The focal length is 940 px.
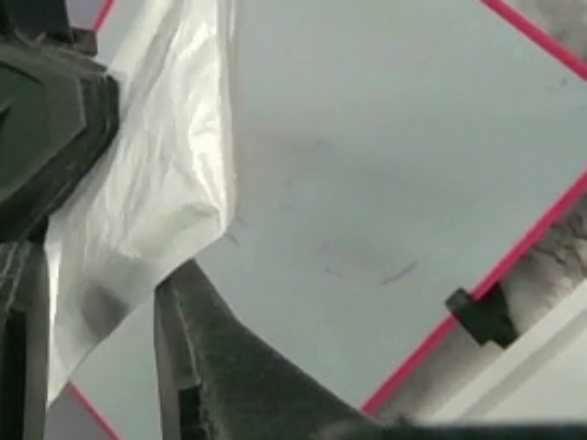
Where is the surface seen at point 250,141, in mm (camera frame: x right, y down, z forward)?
(-29, -49, 586)

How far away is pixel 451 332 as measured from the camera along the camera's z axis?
1.907 feet

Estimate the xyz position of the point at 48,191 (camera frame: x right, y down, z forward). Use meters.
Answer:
(-0.046, -0.005, 0.173)

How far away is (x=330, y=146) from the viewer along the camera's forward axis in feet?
1.84

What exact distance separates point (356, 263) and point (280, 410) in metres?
0.49

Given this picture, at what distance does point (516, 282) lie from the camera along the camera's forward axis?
1.840ft

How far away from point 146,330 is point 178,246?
53.3cm

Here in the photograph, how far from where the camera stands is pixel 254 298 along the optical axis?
1.998 ft

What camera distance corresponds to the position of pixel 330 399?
0.09 metres

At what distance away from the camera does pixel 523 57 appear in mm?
498

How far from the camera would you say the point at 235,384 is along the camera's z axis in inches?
3.56

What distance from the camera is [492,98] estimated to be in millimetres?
512

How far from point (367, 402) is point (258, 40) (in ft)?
0.74

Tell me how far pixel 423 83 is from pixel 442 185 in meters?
0.06

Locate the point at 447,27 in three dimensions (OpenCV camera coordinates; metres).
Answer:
(0.079, -0.103, 0.512)

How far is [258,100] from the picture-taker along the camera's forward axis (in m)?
0.57

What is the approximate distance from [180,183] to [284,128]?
431mm
